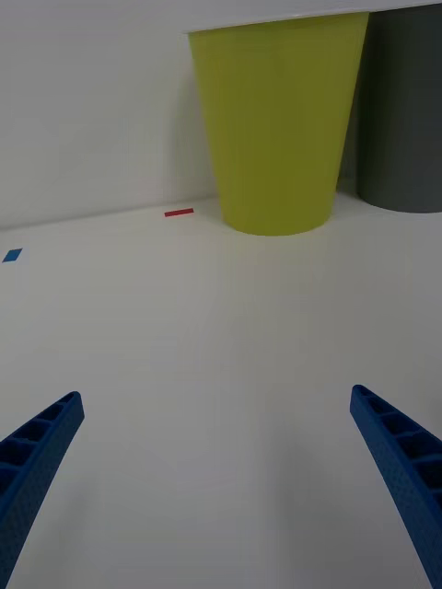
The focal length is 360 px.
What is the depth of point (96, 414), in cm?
25.1
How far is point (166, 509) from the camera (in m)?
0.19
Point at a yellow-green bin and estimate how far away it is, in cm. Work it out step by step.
Position in the image: (276, 117)
Edge pixels: (278, 21), (303, 230)
Size in pixels = √((303 − 278)² + (230 − 21)²) = 210 px
Actual size ≈ 22.6 cm
Depth = focal length × actual size ÷ size in pixels = 360 × 22.6 ÷ 210 = 38.7 cm
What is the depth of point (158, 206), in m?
0.59
